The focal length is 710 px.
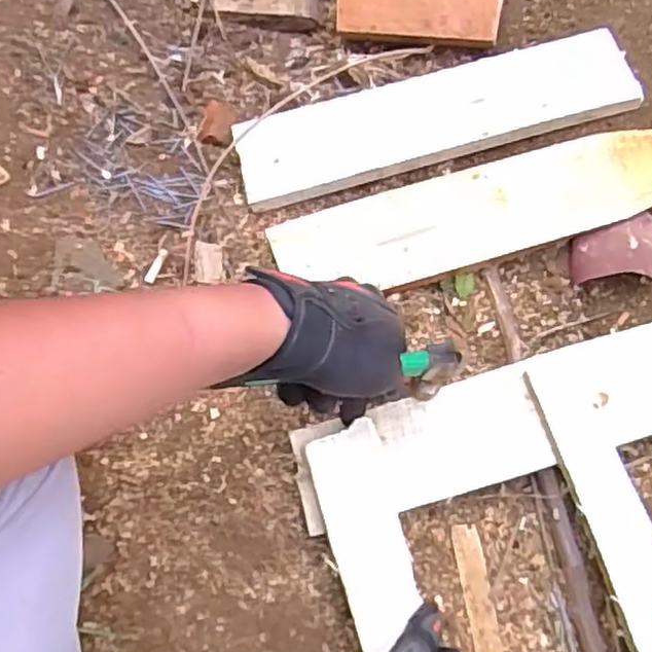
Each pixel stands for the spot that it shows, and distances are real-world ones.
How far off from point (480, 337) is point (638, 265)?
0.494 ft

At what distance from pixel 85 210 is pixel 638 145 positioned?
0.506 metres

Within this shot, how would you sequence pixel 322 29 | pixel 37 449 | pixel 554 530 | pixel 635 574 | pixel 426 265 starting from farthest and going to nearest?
pixel 322 29 > pixel 426 265 > pixel 554 530 > pixel 635 574 > pixel 37 449

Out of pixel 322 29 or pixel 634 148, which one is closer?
pixel 634 148

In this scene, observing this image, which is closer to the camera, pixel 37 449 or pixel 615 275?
pixel 37 449

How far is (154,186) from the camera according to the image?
2.216 feet

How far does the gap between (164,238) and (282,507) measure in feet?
0.857

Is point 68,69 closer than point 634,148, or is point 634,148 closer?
point 634,148

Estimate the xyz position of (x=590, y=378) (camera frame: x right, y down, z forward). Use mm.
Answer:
(216, 43, 557)

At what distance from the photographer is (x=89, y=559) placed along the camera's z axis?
522mm

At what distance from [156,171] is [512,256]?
1.114 feet

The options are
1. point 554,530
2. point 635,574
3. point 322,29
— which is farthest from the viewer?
point 322,29

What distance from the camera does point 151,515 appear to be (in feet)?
1.786

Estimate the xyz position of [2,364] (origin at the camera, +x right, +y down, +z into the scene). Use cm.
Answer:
(-13.9, 1.7, 32.6)

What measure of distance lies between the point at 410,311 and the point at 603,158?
0.758 feet

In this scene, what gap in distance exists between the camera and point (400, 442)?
0.566 meters

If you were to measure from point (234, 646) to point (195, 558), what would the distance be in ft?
0.224

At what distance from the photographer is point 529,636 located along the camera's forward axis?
21.19 inches

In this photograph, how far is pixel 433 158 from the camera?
2.198 feet

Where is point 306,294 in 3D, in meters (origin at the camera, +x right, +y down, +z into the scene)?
(-0.010, -0.018, 0.401)

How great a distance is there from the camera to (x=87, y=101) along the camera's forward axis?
0.702 metres

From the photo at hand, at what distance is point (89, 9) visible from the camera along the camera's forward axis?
2.453 ft

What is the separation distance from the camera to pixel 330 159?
0.674 m
